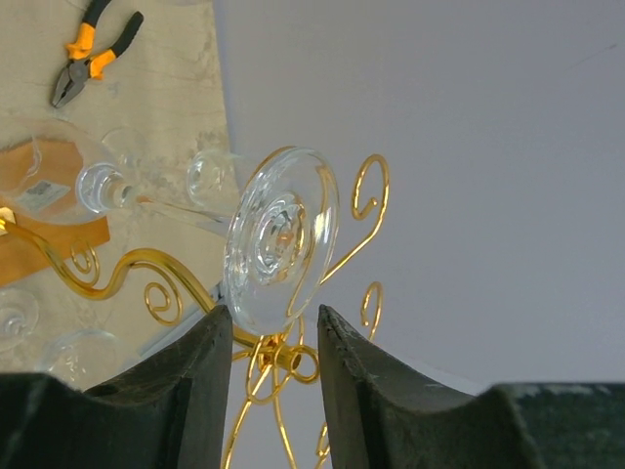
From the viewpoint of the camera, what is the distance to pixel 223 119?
24.25 inches

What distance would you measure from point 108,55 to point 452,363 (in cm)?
58.8

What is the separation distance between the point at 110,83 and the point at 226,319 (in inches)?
16.54

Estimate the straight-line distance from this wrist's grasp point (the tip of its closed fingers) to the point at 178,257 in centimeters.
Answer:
49.1

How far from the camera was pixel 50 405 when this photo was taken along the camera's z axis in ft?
0.11

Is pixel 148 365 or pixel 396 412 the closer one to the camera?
pixel 396 412

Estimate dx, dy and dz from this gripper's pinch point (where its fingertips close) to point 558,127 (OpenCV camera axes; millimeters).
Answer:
(248, -131, 276)

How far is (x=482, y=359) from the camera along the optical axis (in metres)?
0.59

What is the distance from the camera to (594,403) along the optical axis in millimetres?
34

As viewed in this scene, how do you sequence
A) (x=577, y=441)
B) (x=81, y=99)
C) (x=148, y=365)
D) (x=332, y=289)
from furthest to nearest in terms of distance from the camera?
(x=332, y=289)
(x=81, y=99)
(x=148, y=365)
(x=577, y=441)

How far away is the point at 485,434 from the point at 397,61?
491mm

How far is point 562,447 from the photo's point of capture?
0.102 ft

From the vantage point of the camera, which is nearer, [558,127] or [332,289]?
[558,127]

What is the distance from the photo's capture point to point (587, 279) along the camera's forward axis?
47.3 centimetres

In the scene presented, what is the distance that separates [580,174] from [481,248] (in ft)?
0.43

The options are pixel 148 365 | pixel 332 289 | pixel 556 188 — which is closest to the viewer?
pixel 148 365

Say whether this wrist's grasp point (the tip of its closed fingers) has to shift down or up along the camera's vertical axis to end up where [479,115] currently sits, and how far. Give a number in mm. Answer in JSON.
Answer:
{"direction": "up", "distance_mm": 152}

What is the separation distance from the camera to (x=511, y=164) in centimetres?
46.0

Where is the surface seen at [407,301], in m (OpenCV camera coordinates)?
(0.134, 0.095, 0.613)

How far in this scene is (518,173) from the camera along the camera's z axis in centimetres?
46.0

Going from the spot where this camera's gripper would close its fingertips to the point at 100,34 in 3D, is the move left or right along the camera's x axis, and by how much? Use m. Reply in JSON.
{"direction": "left", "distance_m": 0.204}

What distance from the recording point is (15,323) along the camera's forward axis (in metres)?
0.41

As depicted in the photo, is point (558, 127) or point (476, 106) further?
point (476, 106)

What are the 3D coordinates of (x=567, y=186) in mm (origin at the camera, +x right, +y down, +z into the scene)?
(254, -48, 441)

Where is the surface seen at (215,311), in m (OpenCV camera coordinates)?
(-0.030, 0.024, 0.129)

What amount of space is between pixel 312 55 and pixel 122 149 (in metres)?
0.26

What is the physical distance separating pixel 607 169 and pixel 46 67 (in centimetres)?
53.8
